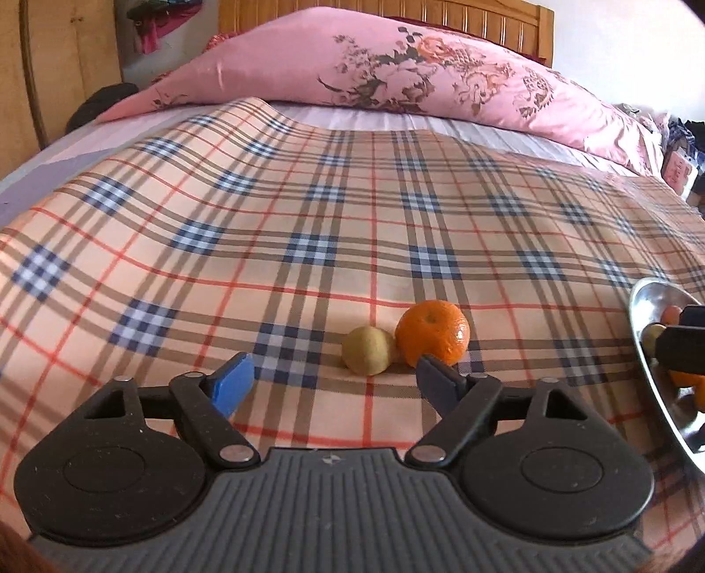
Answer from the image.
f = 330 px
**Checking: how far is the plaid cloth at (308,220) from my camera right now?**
29.4 cm.

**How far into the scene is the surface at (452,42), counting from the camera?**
61.6 cm.

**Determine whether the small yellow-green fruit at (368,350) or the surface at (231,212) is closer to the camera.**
The small yellow-green fruit at (368,350).

